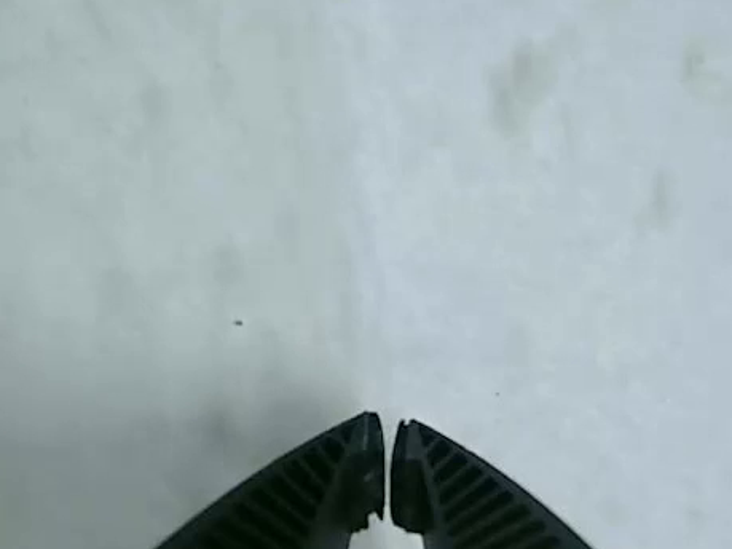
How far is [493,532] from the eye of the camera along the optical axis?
95 millimetres

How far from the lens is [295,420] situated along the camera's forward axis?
5.34 inches

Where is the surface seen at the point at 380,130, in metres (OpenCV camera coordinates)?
(0.003, -0.029, 0.146)

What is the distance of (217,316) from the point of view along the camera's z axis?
0.14m

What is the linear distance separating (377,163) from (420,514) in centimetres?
7.0

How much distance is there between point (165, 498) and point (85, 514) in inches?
0.51

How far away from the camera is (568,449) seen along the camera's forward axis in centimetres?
14.6

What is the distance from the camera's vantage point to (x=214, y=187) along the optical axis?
138 mm

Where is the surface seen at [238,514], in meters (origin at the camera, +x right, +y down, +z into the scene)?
(-0.018, 0.033, 0.100)

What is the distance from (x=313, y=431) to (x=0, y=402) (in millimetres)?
53

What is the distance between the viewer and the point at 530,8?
0.16m

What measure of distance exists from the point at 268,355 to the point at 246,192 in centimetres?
3.1

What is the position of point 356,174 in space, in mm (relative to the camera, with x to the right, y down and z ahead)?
(-2, -20, 144)

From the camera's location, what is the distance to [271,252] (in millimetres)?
138

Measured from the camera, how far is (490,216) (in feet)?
0.49

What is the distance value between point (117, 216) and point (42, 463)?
1.75 inches

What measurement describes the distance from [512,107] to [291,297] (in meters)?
0.06

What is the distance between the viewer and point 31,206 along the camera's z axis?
131mm
